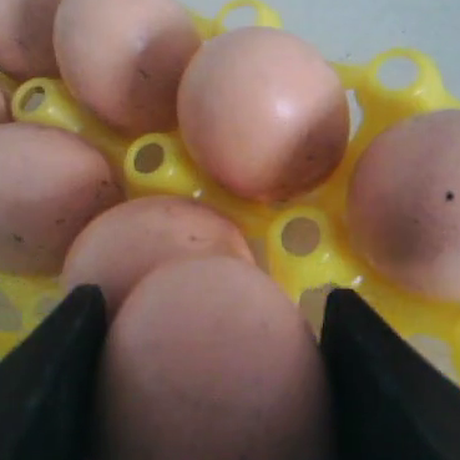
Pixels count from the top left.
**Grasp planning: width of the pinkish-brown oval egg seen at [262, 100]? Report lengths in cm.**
Around 4.5 cm.

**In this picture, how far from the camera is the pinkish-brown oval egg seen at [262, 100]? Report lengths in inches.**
Around 5.6 in.

